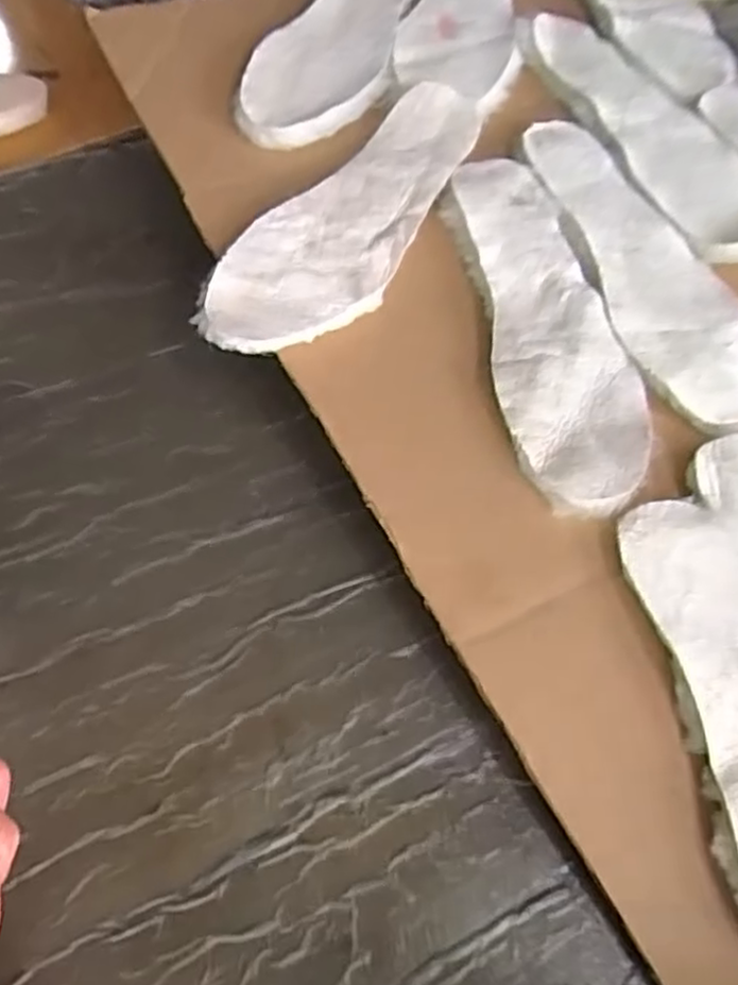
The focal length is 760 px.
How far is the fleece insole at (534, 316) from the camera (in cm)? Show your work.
Opposite edges: (483, 162), (614, 513)
Real size ≈ 24.5 cm
Apparent size = √((614 - 483)² + (513 - 162)²) = 375 px
Distance = focal length × real size / apparent size = 760 × 24.5 / 375 = 49.7 cm
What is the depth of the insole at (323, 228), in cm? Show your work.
Opposite edges: (203, 339), (478, 108)
Real size ≈ 24.8 cm
Apparent size = √((478 - 203)² + (339 - 108)²) = 359 px
Distance = focal length × real size / apparent size = 760 × 24.8 / 359 = 52.5 cm
